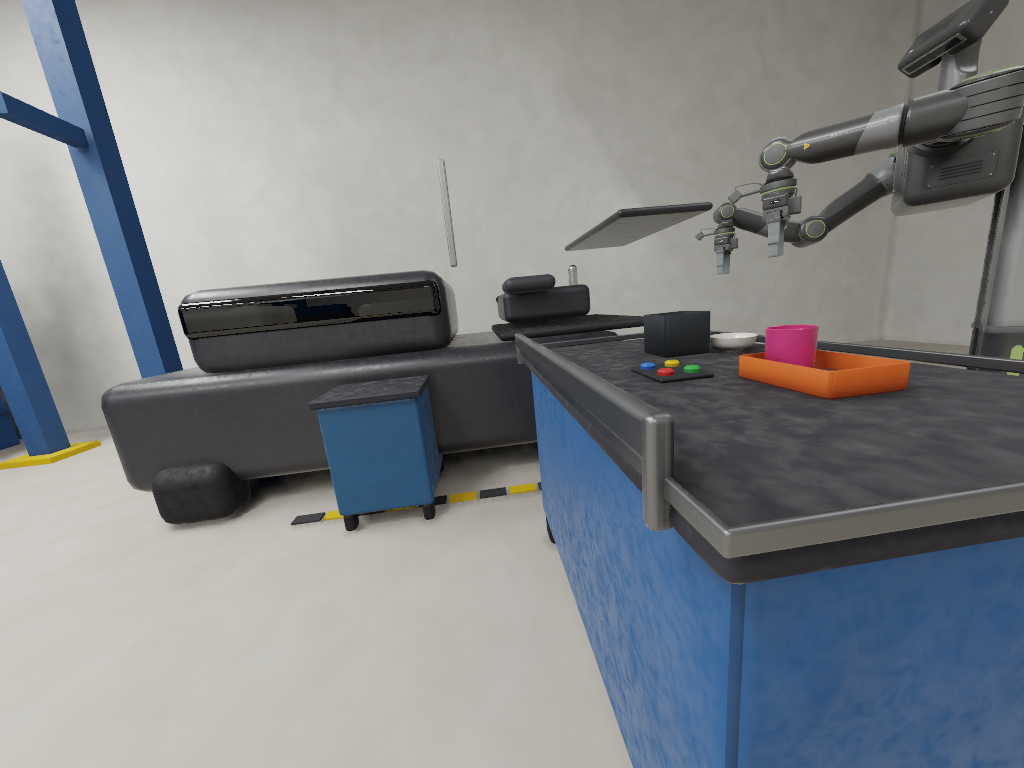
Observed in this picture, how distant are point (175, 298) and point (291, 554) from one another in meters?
4.736

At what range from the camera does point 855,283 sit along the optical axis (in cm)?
558.6

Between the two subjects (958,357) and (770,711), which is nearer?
(770,711)

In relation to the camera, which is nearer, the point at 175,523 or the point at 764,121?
the point at 175,523

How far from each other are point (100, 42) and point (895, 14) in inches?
387.11

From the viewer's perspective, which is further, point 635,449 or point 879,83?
point 879,83

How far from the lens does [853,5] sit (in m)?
4.791

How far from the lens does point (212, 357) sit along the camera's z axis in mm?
2131

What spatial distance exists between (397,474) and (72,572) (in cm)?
170.4

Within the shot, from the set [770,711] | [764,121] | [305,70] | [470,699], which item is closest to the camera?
[770,711]

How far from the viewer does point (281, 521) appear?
213.9 cm

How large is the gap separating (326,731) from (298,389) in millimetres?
1656

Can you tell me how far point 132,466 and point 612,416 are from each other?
9.674ft

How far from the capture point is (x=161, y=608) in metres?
1.542

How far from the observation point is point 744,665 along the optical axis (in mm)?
368

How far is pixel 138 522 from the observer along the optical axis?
7.531ft

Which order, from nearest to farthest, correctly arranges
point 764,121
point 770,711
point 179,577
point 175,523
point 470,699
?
point 770,711, point 470,699, point 179,577, point 175,523, point 764,121

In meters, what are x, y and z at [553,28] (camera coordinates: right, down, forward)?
(0.513, -4.393, 4.502)

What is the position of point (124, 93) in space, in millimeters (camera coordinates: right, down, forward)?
(-4471, -3352, 4203)

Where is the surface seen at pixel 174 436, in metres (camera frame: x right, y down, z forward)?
(-1.984, 0.309, 2.141)

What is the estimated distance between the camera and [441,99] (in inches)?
178.54

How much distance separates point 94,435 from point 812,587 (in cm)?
707.3

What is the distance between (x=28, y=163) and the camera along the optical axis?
4245mm
